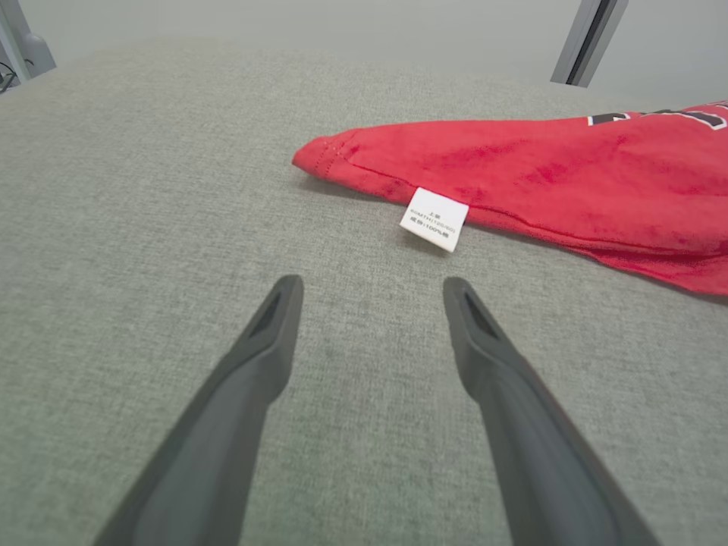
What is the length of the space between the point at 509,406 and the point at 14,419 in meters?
0.15

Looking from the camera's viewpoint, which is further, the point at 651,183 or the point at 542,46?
the point at 542,46

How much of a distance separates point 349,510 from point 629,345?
0.12m

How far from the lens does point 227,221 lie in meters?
0.17

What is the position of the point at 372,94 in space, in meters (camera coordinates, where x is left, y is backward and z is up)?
(-0.007, -0.283, 0.138)

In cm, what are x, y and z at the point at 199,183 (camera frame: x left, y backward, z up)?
(8.3, -19.2, 4.5)

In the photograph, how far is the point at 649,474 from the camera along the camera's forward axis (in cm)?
11.4

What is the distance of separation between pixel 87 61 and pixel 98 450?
36.0cm

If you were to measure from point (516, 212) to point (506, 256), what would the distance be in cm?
2.3

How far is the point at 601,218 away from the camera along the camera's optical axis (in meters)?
0.17

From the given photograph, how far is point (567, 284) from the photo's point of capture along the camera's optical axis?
158mm

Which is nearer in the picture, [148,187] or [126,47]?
[148,187]

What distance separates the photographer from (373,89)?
29.4cm

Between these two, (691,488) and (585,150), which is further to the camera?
(585,150)

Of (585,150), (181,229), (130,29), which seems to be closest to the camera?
(181,229)

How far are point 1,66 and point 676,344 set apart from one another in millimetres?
1485

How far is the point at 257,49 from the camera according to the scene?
35.8cm

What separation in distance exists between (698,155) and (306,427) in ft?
0.80

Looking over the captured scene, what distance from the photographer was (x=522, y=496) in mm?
60

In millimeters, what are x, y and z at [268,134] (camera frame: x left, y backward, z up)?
(58, -228, 85)

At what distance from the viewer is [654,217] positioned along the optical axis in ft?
0.53

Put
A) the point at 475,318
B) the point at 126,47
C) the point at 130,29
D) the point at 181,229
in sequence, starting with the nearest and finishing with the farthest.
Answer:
the point at 475,318 < the point at 181,229 < the point at 126,47 < the point at 130,29

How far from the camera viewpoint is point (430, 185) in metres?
0.18
